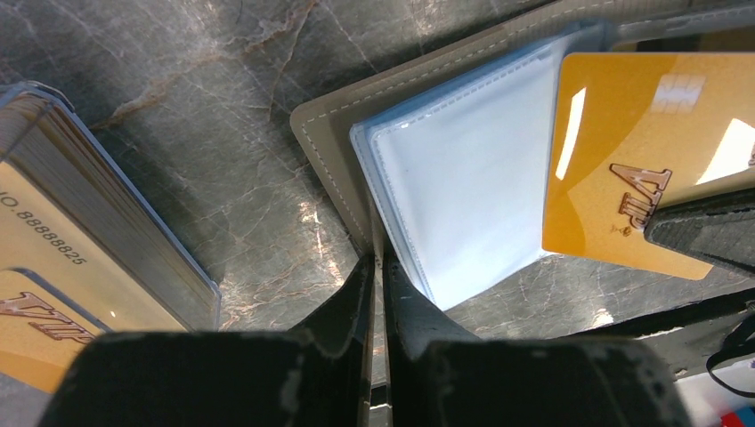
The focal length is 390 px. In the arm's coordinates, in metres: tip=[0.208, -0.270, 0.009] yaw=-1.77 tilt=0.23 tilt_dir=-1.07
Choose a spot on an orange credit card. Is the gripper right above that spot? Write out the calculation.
Orange credit card: pixel (653, 131)
Spot straight below the gripper: (377, 256)
Error right in the image ≈ 0.073 m
Error up in the image ≈ 0.062 m
Image right, in the arm's axes = (cos(yaw), sin(yaw)) = (cos(-1.77), sin(-1.77)) = (-0.198, -0.980)
Image up, in the arm's axes = (-sin(yaw), cos(yaw)) = (0.980, -0.198)
Move = error right × image right + error up × image up = 0.073 × (-0.198, -0.980) + 0.062 × (0.980, -0.198) = (0.046, -0.084) m
Target = tip + move = (0.208, -0.270) + (0.046, -0.084) = (0.254, -0.354) m
Length of the move = √(0.046² + (-0.084)²) = 0.096 m
Lined up (within 0.02 m)? 0.096 ≥ 0.02, so no
